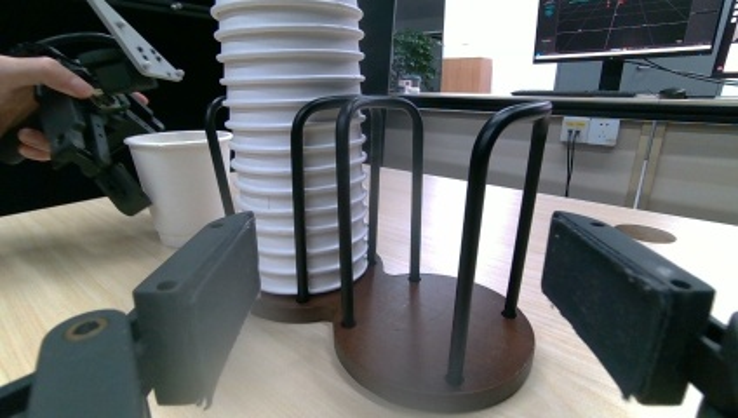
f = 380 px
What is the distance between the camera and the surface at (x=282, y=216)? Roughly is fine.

22 cm

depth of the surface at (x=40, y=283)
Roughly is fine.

28 cm

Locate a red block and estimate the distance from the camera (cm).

no red block in view

